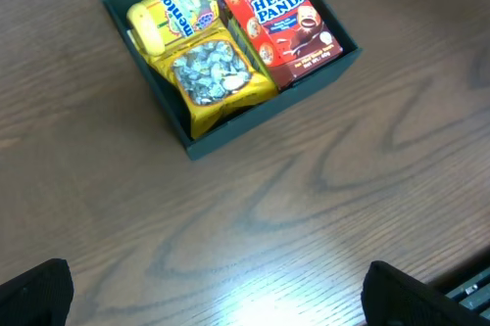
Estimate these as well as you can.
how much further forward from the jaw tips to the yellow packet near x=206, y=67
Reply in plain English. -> 29.3 centimetres in the pointing direction.
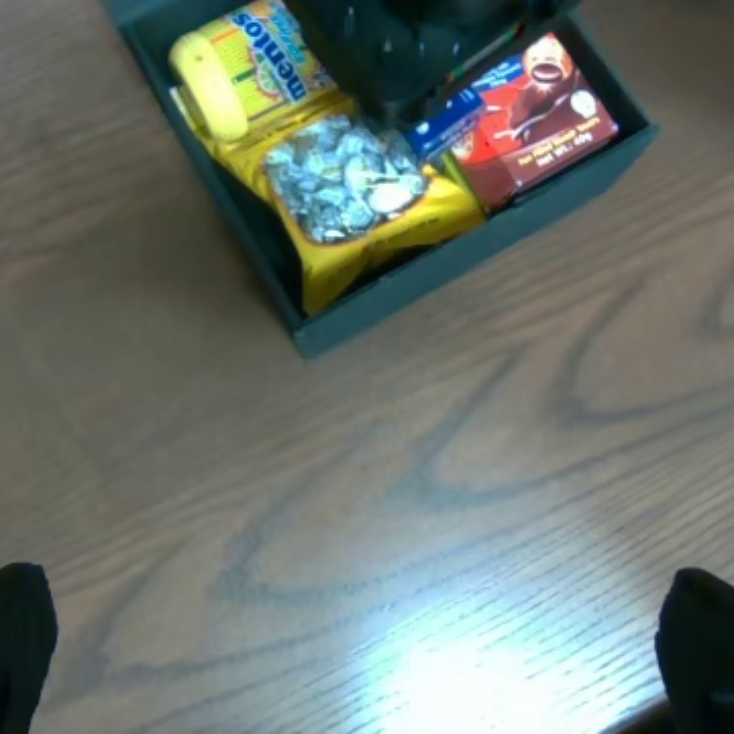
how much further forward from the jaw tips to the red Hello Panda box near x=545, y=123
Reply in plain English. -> 26.2 centimetres in the pointing direction.
